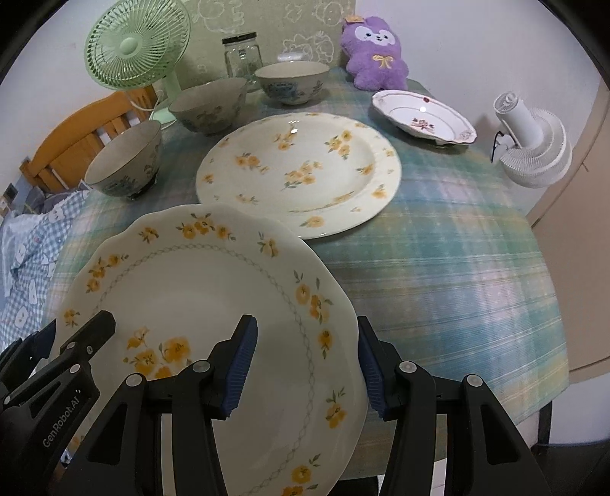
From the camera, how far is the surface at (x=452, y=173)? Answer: 24.6 cm
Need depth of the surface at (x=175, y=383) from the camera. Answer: 6.2 cm
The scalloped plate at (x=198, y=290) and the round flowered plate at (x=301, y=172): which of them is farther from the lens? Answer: The round flowered plate
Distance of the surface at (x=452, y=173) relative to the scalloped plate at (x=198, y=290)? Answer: 31.2 cm
